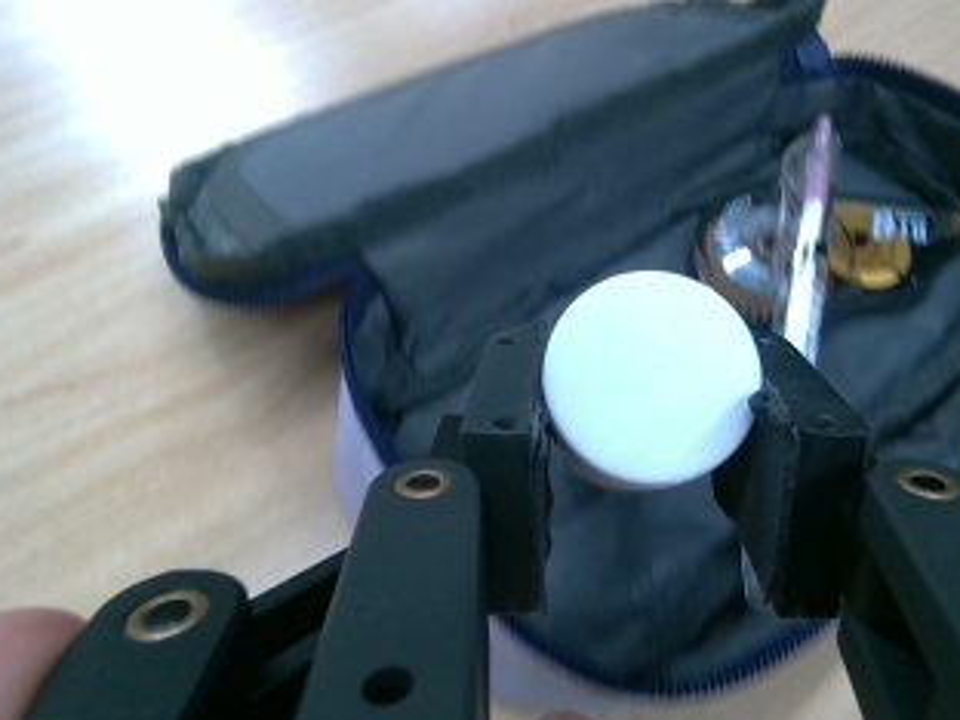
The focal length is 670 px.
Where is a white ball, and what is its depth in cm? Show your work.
Location: (650, 358)
Opposite edges: (552, 412), (754, 344)
Size in pixels = √((754 - 552)² + (412 - 344)²) = 213 px
True size ≈ 2.9 cm
Distance from the camera = focal length × true size / size in pixels = 670 × 2.9 / 213 = 9.1 cm
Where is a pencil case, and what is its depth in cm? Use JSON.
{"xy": [527, 176], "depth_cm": 18.2}
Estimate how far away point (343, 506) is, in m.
0.17
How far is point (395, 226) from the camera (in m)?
0.17
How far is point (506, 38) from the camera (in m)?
0.28
